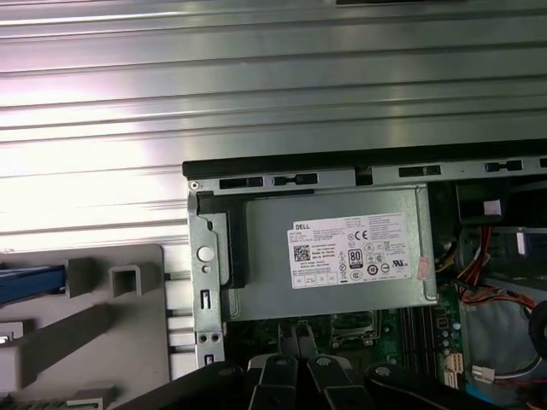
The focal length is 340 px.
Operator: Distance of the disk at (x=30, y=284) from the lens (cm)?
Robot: Roughly 28.0 centimeters
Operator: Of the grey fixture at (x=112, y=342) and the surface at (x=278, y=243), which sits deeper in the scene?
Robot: The grey fixture at (x=112, y=342)
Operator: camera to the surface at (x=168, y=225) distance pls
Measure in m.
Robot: Roughly 0.371 meters
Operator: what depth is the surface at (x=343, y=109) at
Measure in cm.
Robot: Roughly 38.1 centimeters
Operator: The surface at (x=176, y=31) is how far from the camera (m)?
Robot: Roughly 0.383 meters
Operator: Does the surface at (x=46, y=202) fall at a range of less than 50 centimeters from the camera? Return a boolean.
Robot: True
